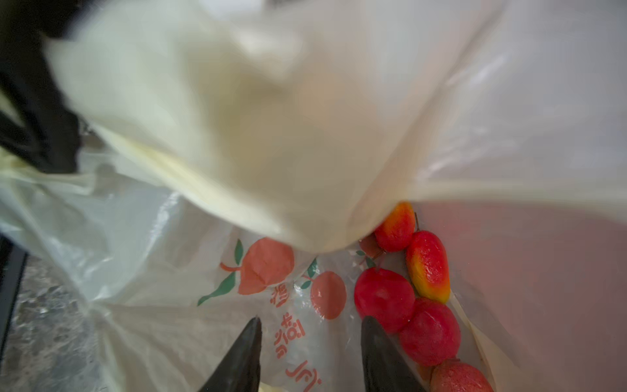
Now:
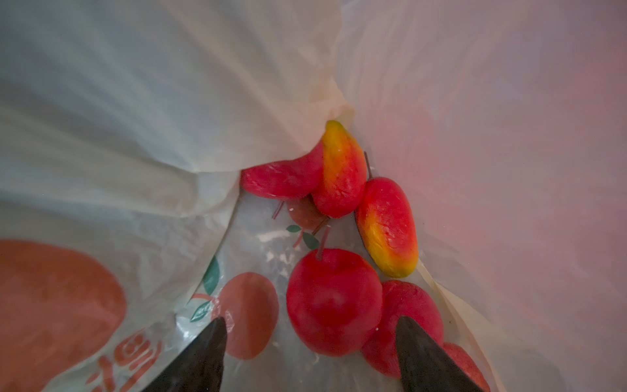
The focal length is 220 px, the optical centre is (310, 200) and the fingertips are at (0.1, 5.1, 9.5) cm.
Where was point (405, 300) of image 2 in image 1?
[432, 312]
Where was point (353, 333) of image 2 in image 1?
[393, 318]
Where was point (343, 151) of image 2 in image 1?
[399, 211]
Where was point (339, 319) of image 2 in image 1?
[386, 306]
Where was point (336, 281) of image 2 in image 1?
[386, 285]
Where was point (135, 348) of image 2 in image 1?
[283, 289]
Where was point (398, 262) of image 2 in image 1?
[433, 292]
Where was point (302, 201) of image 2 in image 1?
[368, 237]
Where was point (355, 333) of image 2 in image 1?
[394, 319]
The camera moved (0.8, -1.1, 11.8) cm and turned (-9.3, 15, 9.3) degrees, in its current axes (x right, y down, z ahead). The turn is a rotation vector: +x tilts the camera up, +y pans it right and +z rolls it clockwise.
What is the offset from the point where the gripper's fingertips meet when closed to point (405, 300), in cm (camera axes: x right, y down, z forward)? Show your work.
Same point in image 1: (432, 312)
Lens distortion: small, but non-square pixels can throw off triangulation
Estimated depth: about 15.4 cm
Right of the camera: about 6.7 cm
Down from the camera: about 6.5 cm
From the fingertips = (right, down, depth) - fingertips = (6.7, 6.5, 15.4) - (0.1, 5.1, 9.5) = (6.6, 1.4, 5.9) cm
Would closing now pinch that exact spot? no
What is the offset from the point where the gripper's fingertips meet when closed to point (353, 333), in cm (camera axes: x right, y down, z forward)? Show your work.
Same point in image 1: (393, 318)
Lens distortion: small
Corrected for the turn = (393, 318) rotated by (9.3, -15, -9.3) degrees = (342, 261)
Disparity in y = 261 - 333 = -72 px
Pixels from centre = 261 - 200 = 61 px
Depth = (focal length * move down - pixels from centre * move ahead) / disparity = (220 * (-1.1) - 61 * 11.8) / (-72) = (-242 - 719.8) / (-72) = -961.8 / (-72) = 13.4 cm
Right of the camera: about 2.6 cm
Down from the camera: about 7.5 cm
From the fingertips = (right, down, depth) - fingertips = (2.6, 7.5, 13.4) - (0.1, 5.1, 9.5) = (2.5, 2.4, 3.9) cm
Would closing now pinch that exact spot? no
